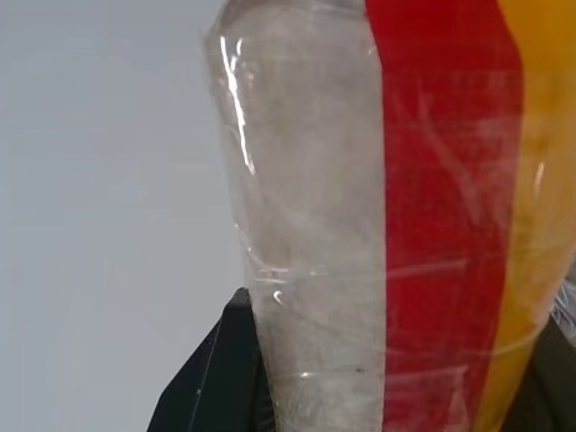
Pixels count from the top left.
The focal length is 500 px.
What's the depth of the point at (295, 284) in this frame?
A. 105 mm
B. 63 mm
B. 63 mm
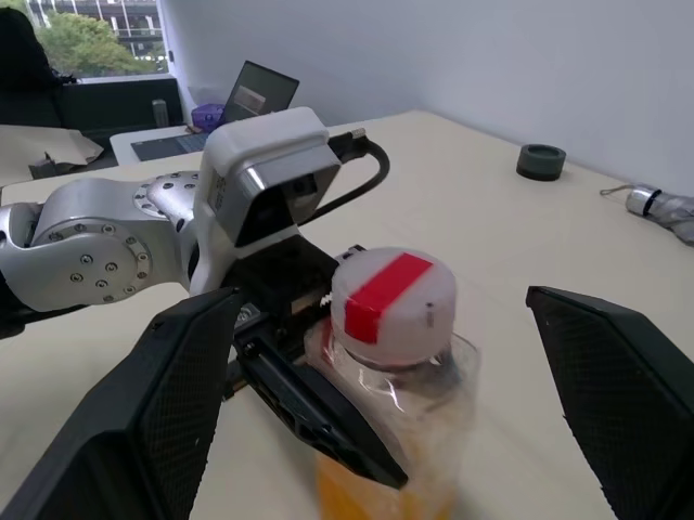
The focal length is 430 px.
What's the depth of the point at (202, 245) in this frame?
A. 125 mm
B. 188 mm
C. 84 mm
B. 188 mm
